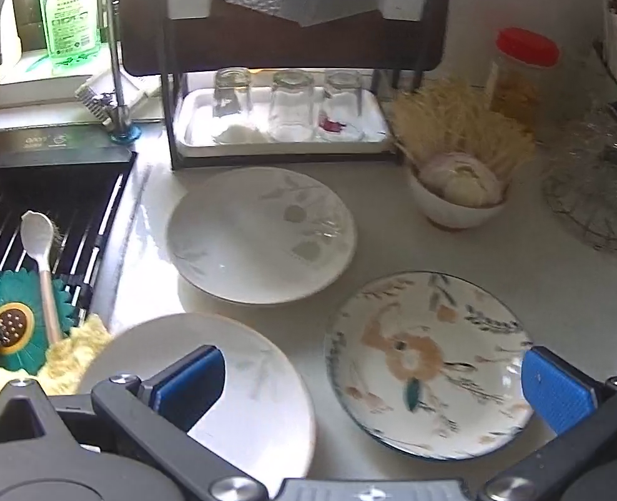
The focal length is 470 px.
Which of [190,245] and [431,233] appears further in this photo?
[431,233]

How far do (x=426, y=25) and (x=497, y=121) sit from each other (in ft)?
0.452

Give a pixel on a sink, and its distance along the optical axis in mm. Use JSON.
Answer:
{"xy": [1, 237], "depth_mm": 560}

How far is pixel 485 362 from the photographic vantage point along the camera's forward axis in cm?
38.9

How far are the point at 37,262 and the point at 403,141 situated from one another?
0.478 metres

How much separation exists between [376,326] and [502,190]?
0.186m

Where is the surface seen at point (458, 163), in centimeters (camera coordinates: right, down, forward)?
(14.5, -8.5, 43.8)

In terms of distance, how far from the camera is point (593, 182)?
1.564 feet

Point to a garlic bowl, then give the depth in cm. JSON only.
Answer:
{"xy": [460, 196], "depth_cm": 44.4}

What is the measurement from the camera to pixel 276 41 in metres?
0.512

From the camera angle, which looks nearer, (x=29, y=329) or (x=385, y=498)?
(x=385, y=498)

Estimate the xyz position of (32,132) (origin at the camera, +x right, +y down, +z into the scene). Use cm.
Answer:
(-41.7, -17.0, 59.6)

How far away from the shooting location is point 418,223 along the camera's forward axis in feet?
1.689

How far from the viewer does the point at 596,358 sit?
1.314 feet

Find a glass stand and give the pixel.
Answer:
(601, 190)

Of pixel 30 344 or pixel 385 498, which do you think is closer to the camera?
pixel 385 498

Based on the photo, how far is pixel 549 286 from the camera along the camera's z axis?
464mm

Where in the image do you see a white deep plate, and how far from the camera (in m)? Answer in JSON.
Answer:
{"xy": [257, 400], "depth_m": 0.356}

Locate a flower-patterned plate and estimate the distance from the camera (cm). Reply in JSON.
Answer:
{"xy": [429, 363], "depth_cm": 38.6}

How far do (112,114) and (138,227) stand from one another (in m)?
0.198

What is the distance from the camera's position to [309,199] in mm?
499

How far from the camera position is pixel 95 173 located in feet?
1.838
